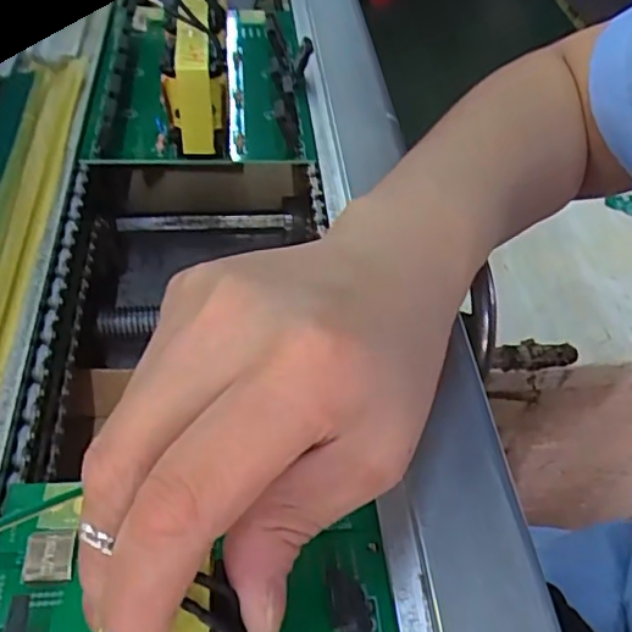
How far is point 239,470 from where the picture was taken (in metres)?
0.14

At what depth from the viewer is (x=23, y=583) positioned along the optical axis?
0.20 m

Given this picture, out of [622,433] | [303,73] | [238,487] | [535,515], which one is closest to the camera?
[238,487]

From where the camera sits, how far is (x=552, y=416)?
0.66m

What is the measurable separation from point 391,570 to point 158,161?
24.3cm

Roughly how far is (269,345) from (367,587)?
10.7 cm

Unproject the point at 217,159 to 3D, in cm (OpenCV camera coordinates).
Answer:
(-5.2, -8.3, 35.9)

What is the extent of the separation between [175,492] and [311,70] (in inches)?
12.90

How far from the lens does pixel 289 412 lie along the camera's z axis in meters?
0.14

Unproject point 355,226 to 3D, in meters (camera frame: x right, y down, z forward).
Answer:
(0.012, -0.028, 0.210)

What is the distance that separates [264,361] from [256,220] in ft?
0.99

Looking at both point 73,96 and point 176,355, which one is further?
point 73,96

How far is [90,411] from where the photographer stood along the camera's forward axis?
1.198 feet

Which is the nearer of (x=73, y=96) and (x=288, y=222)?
(x=73, y=96)

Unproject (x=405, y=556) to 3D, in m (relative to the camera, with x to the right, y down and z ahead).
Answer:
(0.028, 0.075, 0.212)

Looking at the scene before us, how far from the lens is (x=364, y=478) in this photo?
0.550ft

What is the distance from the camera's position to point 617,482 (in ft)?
2.60

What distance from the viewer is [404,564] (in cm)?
21.0

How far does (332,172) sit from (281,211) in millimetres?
90

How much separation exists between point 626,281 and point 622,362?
0.349ft

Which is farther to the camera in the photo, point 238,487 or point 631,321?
point 631,321

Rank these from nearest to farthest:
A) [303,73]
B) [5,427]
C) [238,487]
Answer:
[238,487]
[5,427]
[303,73]

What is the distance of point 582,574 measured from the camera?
14.06 inches
